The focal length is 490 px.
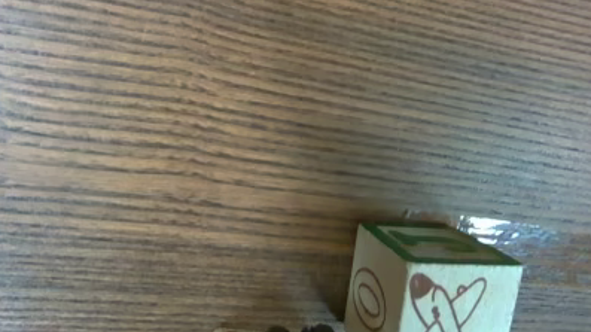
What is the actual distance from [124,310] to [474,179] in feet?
0.323

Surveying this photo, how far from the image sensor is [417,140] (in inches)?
5.05

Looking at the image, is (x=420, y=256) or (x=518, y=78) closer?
(x=420, y=256)

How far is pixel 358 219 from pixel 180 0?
2.71 inches

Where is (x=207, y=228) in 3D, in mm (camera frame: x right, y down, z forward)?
(-21, 15, 119)

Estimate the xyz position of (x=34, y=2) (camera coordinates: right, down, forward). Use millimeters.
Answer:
(-55, -34, 102)

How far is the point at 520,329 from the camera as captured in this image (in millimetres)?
147

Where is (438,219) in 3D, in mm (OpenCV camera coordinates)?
(40, 15, 134)

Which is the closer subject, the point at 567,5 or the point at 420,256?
the point at 420,256

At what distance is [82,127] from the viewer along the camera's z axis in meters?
0.108

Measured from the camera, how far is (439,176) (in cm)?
13.1

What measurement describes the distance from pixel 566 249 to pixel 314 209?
0.083 meters

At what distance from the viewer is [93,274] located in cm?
11.4

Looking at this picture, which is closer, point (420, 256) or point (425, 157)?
point (420, 256)

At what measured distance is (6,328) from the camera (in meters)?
0.111

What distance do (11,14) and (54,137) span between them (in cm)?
2.7

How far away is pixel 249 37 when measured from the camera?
4.48 inches

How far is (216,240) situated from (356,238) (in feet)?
0.121

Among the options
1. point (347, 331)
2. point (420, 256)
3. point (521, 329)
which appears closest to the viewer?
point (420, 256)

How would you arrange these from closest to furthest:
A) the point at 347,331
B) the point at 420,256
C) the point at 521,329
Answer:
the point at 420,256 < the point at 347,331 < the point at 521,329

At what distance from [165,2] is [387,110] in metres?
0.059

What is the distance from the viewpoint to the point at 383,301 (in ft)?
0.354

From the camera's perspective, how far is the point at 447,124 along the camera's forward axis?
129 millimetres
